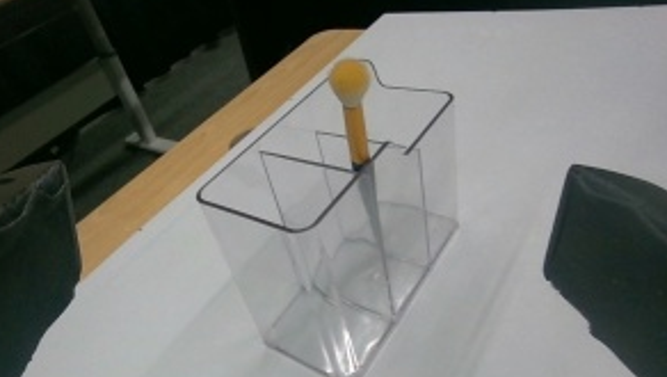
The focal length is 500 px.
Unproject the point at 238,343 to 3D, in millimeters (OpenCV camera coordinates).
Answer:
(-52, 86, 267)

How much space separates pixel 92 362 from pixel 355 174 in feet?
0.66

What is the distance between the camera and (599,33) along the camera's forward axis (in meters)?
0.47

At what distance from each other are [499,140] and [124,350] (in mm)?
288

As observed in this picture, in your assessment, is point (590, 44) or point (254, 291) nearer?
point (254, 291)

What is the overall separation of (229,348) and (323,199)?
0.344ft

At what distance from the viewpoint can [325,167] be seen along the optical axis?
8.35 inches

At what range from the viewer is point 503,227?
302mm

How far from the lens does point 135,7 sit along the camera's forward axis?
7.135 ft

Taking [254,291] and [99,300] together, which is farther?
[99,300]

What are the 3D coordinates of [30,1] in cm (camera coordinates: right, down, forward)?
(-61.4, -38.2, 95.0)

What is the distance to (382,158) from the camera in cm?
20.5

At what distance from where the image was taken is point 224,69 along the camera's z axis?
237.7cm

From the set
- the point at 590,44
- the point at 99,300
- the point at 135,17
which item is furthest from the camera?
the point at 135,17

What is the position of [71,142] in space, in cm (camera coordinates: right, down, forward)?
(-114.0, -20.1, 205.0)

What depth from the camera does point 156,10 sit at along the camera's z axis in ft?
7.44

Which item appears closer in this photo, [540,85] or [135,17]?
[540,85]

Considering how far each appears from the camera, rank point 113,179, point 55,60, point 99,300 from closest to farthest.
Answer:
point 99,300 → point 55,60 → point 113,179

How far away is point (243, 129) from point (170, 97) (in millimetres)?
1922

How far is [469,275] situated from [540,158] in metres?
0.12

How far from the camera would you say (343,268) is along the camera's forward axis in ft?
0.66

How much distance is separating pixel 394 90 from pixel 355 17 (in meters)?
0.97

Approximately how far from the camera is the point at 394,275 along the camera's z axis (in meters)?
0.24
